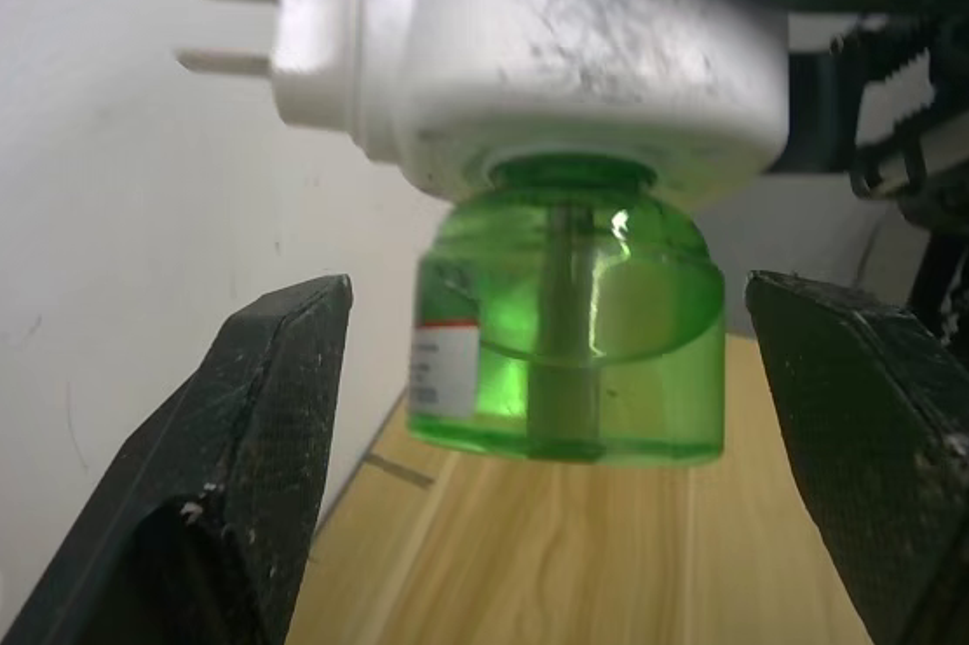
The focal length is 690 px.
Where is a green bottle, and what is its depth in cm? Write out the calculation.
Pixel: (574, 382)
Edges: (415, 306), (722, 312)
Size in the image = sqrt((722 - 415)**2 + (312 - 306)**2) = 307 px
Physical size ~ 4.2 cm
Distance = focal length * physical size / size in the image = 690 * 4.2 / 307 = 9.4 cm
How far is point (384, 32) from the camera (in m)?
0.085
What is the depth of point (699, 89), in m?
0.077
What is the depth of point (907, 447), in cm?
6.5
